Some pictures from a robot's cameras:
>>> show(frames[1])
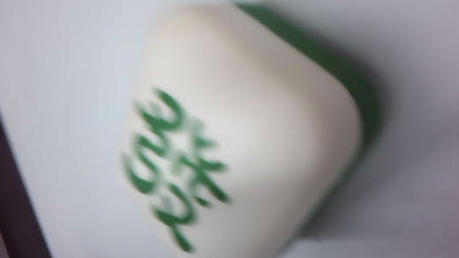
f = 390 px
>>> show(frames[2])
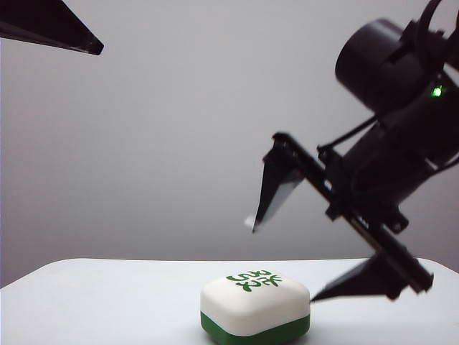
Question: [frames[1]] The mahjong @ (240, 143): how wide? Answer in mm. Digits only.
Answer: 81

